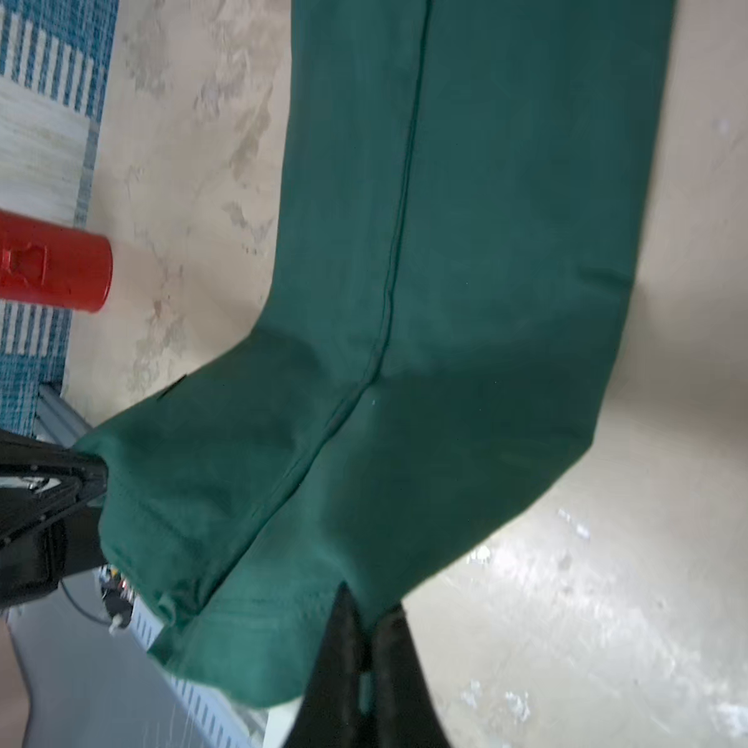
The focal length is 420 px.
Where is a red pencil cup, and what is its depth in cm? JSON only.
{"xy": [48, 263], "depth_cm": 44.1}
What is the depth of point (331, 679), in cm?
6.6
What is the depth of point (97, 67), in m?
0.577
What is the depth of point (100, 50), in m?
0.574
